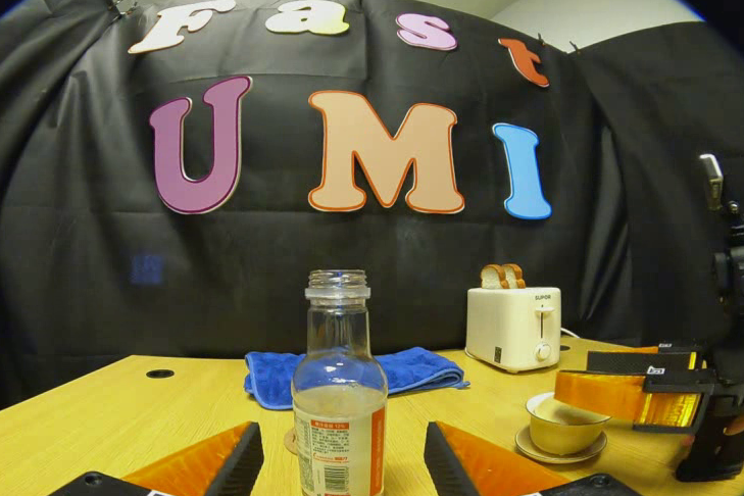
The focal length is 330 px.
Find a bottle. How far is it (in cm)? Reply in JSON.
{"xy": [341, 386], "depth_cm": 17.6}
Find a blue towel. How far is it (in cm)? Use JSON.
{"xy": [417, 370], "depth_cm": 47.9}
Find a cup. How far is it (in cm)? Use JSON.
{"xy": [563, 425], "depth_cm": 20.1}
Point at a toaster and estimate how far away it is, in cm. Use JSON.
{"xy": [513, 314], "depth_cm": 48.9}
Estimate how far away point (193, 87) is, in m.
0.553
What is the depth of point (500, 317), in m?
0.513
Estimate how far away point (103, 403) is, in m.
0.335
